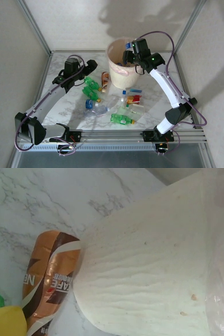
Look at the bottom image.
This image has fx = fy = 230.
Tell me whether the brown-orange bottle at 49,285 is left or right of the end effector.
left
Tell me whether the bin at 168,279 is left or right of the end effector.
right
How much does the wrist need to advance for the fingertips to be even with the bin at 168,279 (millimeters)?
About 111 mm.
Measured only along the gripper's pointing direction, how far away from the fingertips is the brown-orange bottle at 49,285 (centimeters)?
14.6 cm.
